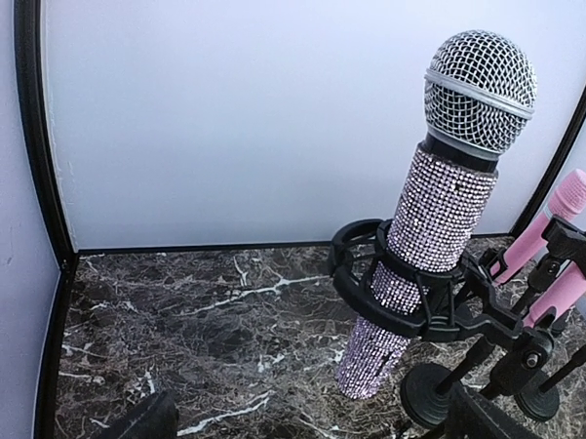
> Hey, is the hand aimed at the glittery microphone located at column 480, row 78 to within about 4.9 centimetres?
no
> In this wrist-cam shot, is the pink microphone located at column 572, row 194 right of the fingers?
yes
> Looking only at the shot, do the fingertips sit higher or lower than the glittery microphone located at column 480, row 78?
lower
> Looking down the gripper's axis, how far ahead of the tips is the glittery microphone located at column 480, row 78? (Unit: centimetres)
5.6
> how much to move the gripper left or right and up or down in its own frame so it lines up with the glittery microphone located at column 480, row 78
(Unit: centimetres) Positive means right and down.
(6.3, -9.8)
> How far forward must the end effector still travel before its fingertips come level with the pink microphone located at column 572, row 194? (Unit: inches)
9.1
